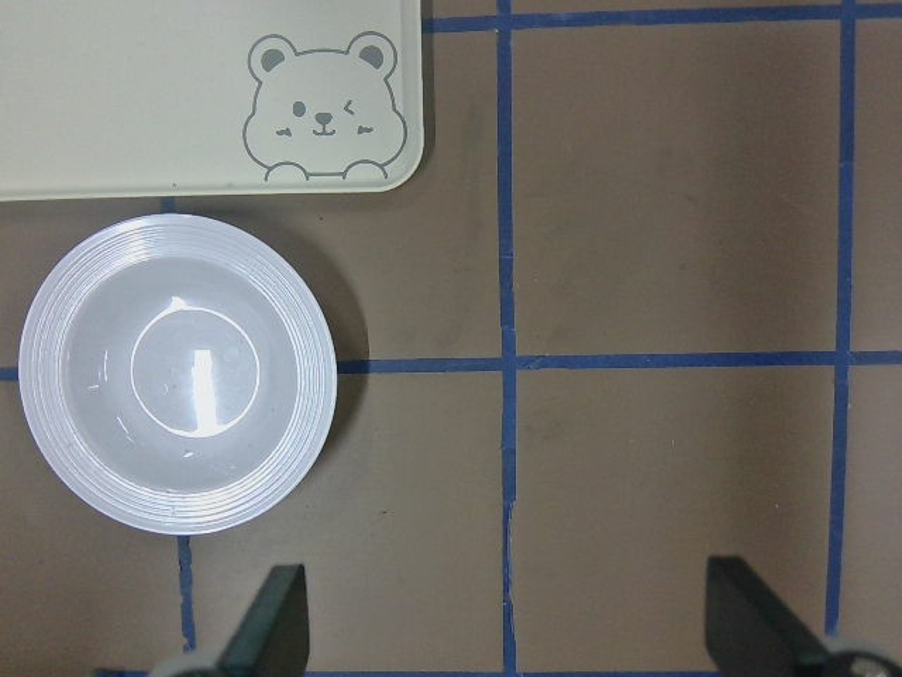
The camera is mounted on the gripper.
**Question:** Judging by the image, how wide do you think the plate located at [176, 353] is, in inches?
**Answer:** 9 inches

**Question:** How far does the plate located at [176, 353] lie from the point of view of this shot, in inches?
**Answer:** 19 inches

